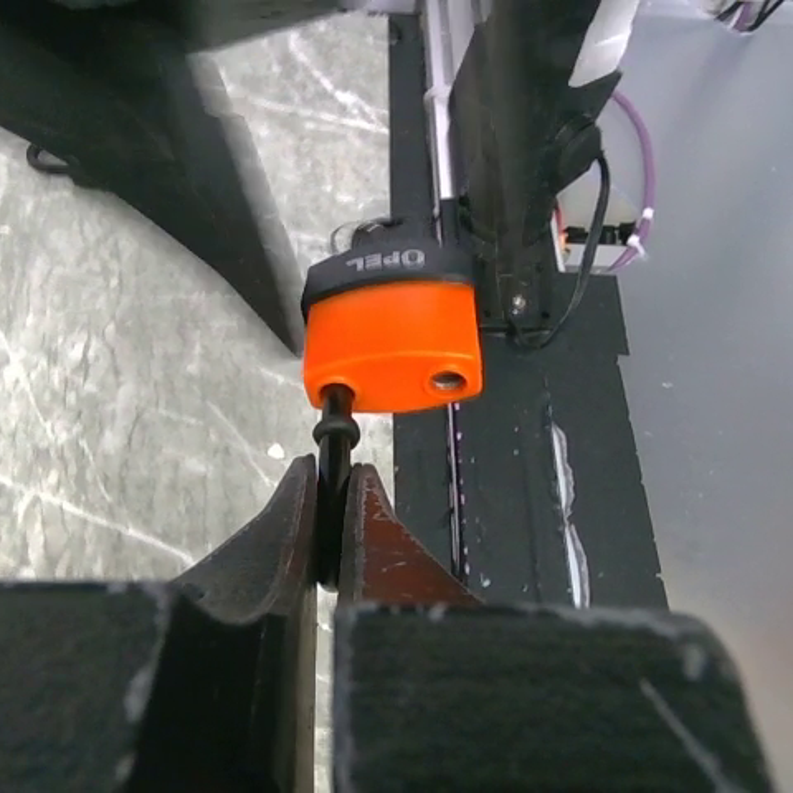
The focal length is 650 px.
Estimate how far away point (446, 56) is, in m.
0.564
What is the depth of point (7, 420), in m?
0.399
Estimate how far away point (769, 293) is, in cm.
46.8
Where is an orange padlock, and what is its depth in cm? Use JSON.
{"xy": [390, 304], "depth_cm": 15.1}
